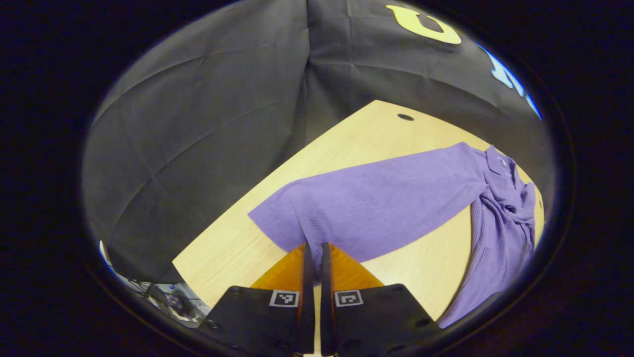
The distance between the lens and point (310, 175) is 23.4 centimetres.
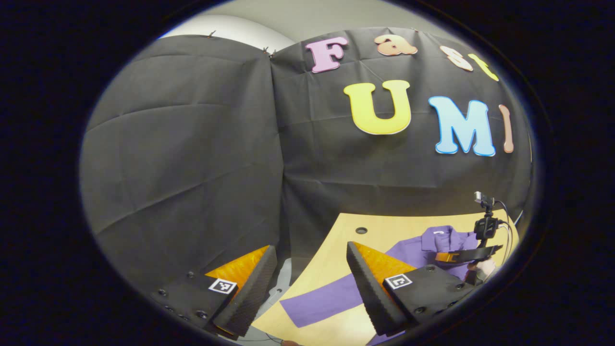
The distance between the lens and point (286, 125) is 103.9 centimetres.
